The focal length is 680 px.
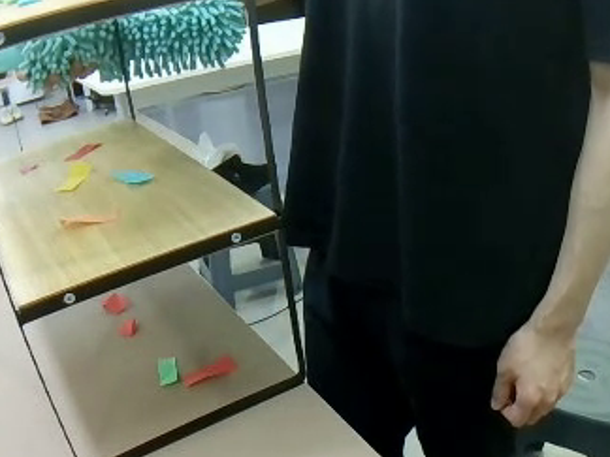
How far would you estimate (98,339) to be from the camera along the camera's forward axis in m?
0.68

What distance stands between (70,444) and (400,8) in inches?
18.44

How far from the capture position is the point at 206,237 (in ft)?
1.61

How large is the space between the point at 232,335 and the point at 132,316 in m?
0.13

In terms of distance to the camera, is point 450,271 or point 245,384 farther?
point 450,271

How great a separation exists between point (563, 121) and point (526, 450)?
94.8cm

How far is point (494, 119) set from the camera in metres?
0.57

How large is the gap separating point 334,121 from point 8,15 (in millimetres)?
412

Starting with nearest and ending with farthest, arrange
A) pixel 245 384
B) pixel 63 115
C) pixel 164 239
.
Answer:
pixel 164 239, pixel 245 384, pixel 63 115

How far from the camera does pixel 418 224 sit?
65.1cm

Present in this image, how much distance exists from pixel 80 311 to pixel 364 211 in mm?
337

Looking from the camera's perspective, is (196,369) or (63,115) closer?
(196,369)

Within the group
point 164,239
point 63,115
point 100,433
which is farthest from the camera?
point 63,115

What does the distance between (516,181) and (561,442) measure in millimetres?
775

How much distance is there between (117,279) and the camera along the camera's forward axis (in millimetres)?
464

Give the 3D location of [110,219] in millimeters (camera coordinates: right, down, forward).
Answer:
(-161, -10, 546)

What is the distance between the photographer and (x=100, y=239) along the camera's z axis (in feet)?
1.69

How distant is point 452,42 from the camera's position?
1.838ft

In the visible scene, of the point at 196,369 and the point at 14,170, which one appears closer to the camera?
the point at 196,369

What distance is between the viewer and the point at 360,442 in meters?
0.51

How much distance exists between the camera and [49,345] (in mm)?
686

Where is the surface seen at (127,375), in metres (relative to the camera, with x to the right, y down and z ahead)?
(-0.171, 0.136, 0.622)

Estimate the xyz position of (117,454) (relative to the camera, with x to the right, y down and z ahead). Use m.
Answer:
(-0.157, 0.181, 0.523)
